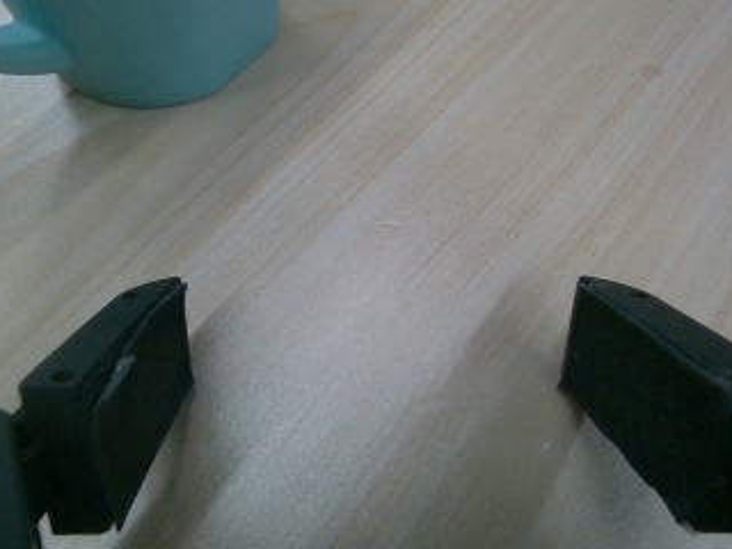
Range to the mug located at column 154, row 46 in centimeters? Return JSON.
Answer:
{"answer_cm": 11.6}
